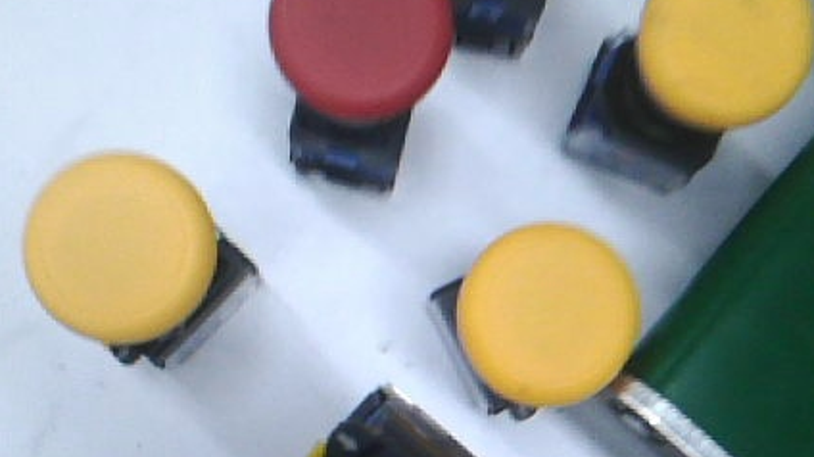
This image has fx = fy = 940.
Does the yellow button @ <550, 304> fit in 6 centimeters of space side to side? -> Yep
